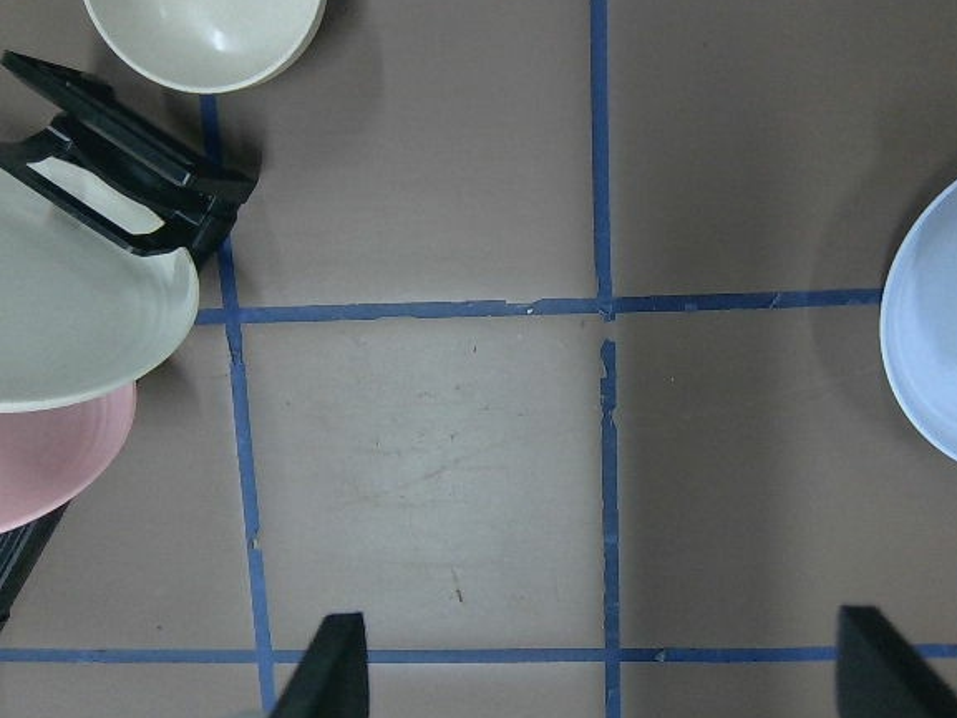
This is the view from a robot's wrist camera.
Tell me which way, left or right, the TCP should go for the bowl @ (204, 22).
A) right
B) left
B

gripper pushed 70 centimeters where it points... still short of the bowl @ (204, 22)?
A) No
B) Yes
A

